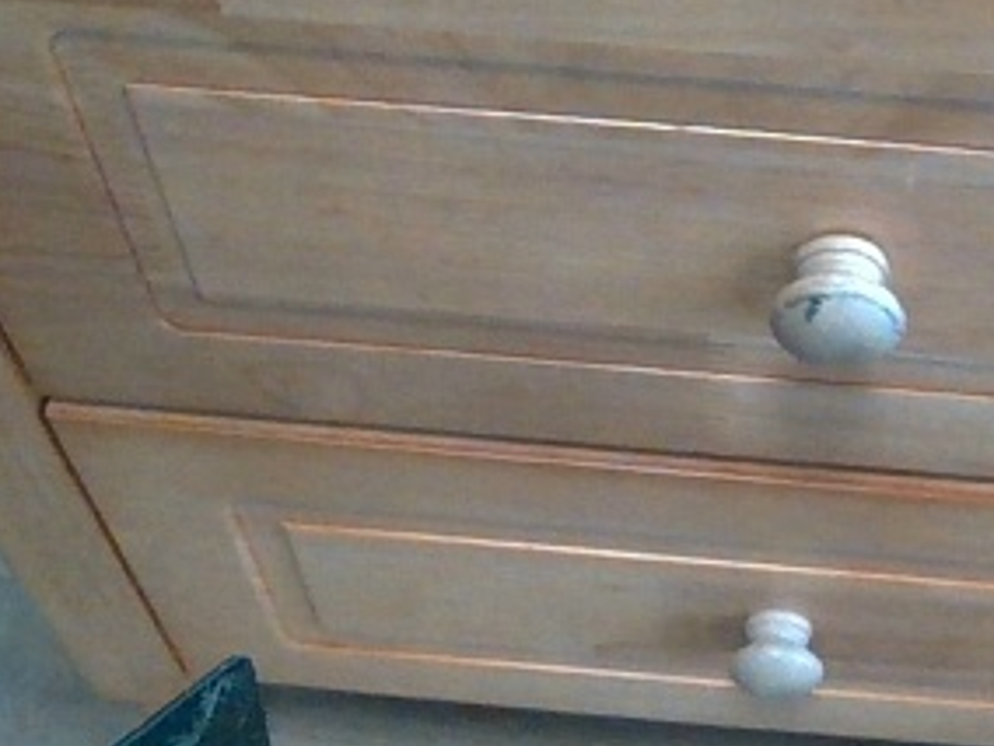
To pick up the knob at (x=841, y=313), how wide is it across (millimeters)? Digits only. 23
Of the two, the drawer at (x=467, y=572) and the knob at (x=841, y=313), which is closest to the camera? knob
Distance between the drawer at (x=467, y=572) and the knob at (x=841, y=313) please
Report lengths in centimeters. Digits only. 16.4
